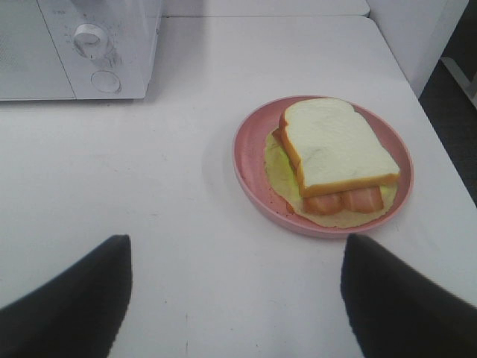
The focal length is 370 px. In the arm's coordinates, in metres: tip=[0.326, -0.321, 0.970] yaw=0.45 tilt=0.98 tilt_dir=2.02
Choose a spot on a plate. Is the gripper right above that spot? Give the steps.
Plate: pixel (249, 159)
Going straight down, the gripper lands: below the image
Error right in the image ≈ 0.022 m
Error up in the image ≈ 0.223 m
Image right, in the arm's axes = (cos(yaw), sin(yaw)) = (cos(0.45), sin(0.45)) = (0.900, 0.435)
Image up, in the arm's axes = (-sin(yaw), cos(yaw)) = (-0.435, 0.900)
Move = error right × image right + error up × image up = 0.022 × (0.900, 0.435) + 0.223 × (-0.435, 0.900) = (-0.077, 0.210) m
New position = tip + move = (0.326, -0.321) + (-0.077, 0.210) = (0.249, -0.111) m
Length of the move = √((-0.077)² + 0.210²) = 0.224 m
Lined up (within 0.02 m)? 0.224 ≥ 0.02, so no
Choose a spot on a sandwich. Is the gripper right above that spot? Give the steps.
Sandwich: pixel (335, 154)
Going straight down, the gripper lands: below the image
Error right in the image ≈ 0.113 m
Error up in the image ≈ 0.200 m
Image right, in the arm's axes = (cos(yaw), sin(yaw)) = (cos(0.45), sin(0.45)) = (0.900, 0.435)
Image up, in the arm's axes = (-sin(yaw), cos(yaw)) = (-0.435, 0.900)
Move = error right × image right + error up × image up = 0.113 × (0.900, 0.435) + 0.200 × (-0.435, 0.900) = (0.015, 0.229) m
New position = tip + move = (0.326, -0.321) + (0.015, 0.229) = (0.341, -0.092) m
Length of the move = √(0.015² + 0.229²) = 0.229 m
Lined up (within 0.02 m)? 0.229 ≥ 0.02, so no
